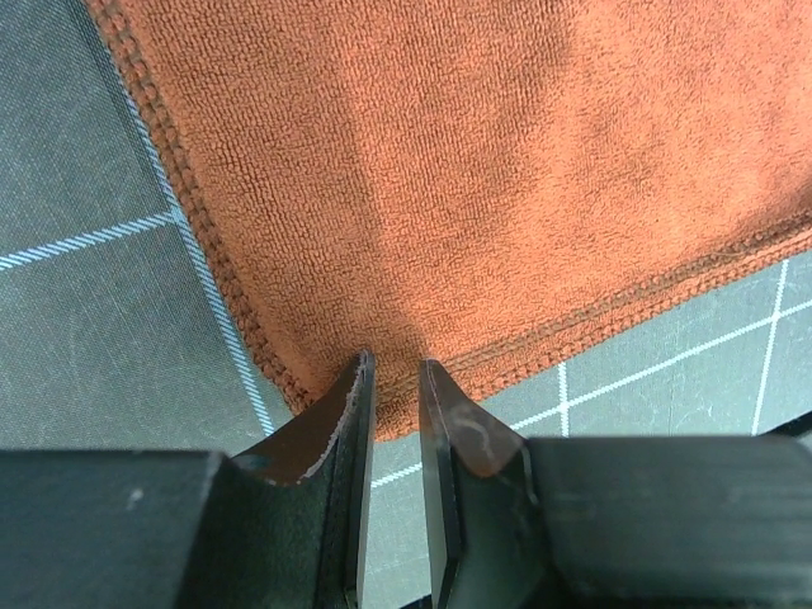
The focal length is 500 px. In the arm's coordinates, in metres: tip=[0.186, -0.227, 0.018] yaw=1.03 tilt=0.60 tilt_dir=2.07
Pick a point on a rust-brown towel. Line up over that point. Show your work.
Rust-brown towel: pixel (477, 184)
Going straight down, the gripper lands at: (388, 356)
Offset right in the picture ≈ 0.026 m
Offset up in the picture ≈ 0.053 m
Picture right, in the arm's axes = (cos(yaw), sin(yaw)) = (cos(1.03), sin(1.03)) = (0.515, 0.857)
Picture up, in the arm's axes = (-sin(yaw), cos(yaw)) = (-0.857, 0.515)
Move = offset right × picture right + offset up × picture up = 0.026 × (0.515, 0.857) + 0.053 × (-0.857, 0.515) = (-0.032, 0.050) m
Goal = tip + move = (0.186, -0.227) + (-0.032, 0.050) = (0.154, -0.177) m
Length of the move = √((-0.032)² + 0.050²) = 0.059 m
Lined up before the move (within 0.02 m)? 0.059 ≥ 0.02, so no
